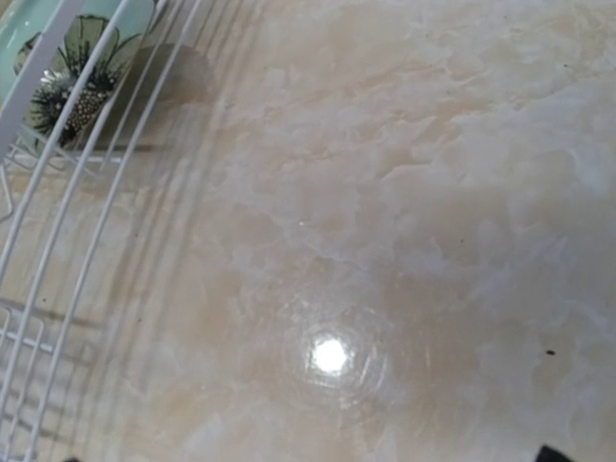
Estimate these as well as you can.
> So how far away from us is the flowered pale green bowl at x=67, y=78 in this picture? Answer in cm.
22.9 cm
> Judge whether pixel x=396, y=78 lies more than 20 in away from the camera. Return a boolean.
false
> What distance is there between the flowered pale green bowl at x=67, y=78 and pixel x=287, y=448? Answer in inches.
8.2 in
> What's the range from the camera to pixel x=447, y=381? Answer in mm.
198 mm
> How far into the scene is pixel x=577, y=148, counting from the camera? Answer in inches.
8.7 in
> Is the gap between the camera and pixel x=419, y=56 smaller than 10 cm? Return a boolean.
false
